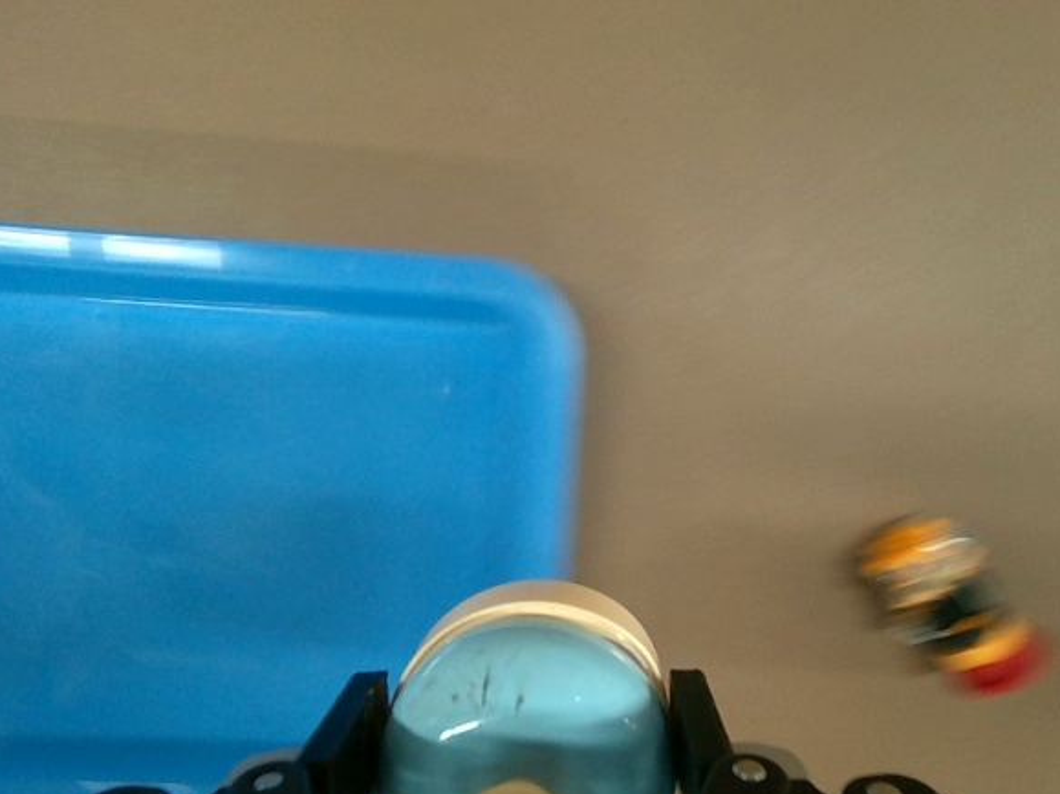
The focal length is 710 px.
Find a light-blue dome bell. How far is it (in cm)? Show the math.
Location: (522, 677)
Edges: (387, 729), (669, 729)
Size in pixels = 669 - 387 = 282 px
Actual size: about 5.3 cm
Distance = focal length * actual size / size in pixels = 710 * 5.3 / 282 = 13.3 cm
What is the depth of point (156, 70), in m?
0.265
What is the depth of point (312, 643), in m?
0.305
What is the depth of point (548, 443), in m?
0.270
